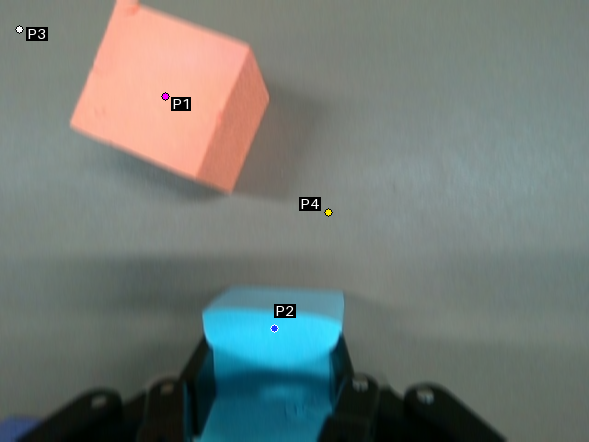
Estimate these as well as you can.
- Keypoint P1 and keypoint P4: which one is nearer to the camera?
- Keypoint P1
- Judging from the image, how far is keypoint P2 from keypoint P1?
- 4.2 inches
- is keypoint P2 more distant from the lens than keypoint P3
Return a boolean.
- False
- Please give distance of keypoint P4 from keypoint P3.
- 8.7 inches
